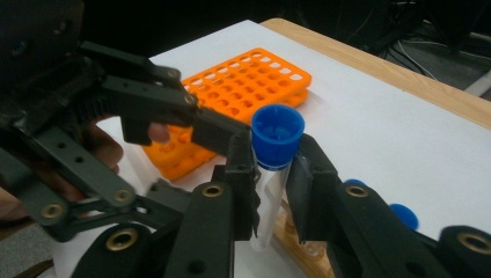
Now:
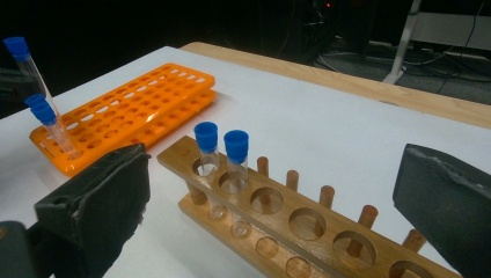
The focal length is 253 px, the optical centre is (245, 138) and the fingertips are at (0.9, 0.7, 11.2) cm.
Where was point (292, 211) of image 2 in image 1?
out of view
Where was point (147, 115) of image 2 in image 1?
[240, 112]
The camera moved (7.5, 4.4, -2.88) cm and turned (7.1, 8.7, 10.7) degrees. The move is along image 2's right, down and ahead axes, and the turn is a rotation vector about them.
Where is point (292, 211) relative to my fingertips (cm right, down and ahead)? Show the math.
In image 1: out of view, so can't triangulate
Depth ~ 16.5 cm
Right of the camera = (x - centre x) * depth / focal length = (292 - 245) * 16.5 / 253 = 3.1 cm
Down from the camera = (y - centre y) * depth / focal length = (211 - 138) * 16.5 / 253 = 4.8 cm
From the fingertips = (right, down, depth) - fingertips = (3.1, 4.8, 16.5) - (0.9, 0.7, 11.2) = (2.2, 4.1, 5.3) cm
Between the fingers? no
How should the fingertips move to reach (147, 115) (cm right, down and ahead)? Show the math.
In image 1: (240, 112)
Lens distortion: small
Without the rotation = (240, 112) rotated by (-7.1, -8.7, -10.7) degrees = (200, 148)
Shift in x = 200 - 147 = 53 px
Pixels from centre = 200 - 245 = -45 px
Depth = (focal length * move right - pixels from centre * move ahead) / shift = (253 * 7.5 - (-45) * (-2.88)) / 53 = (1897.5 - 129.6) / 53 = 1767.9 / 53 = 33.4 cm
Right of the camera = (x - centre x) * depth / focal length = (147 - 245) * 33.4 / 253 = -12.9 cm
Down from the camera = (y - centre y) * depth / focal length = (115 - 138) * 33.4 / 253 = -3.0 cm
From the fingertips = (right, down, depth) - fingertips = (-12.9, -3.0, 33.4) - (0.9, 0.7, 11.2) = (-13.8, -3.7, 22.2) cm
Between the fingers? no
